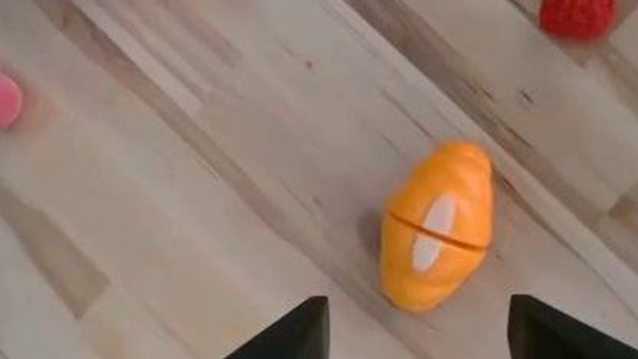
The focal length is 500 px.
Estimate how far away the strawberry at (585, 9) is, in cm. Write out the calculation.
Real span ≈ 2.8 cm
Edges: (540, 9), (617, 9)
Span in the image = 617 - 540 = 77 px
Distance = focal length × real span / span in the image = 500 × 2.8 / 77 = 18.2 cm
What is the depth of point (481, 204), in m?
0.196
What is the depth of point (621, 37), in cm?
19.8
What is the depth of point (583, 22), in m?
0.185
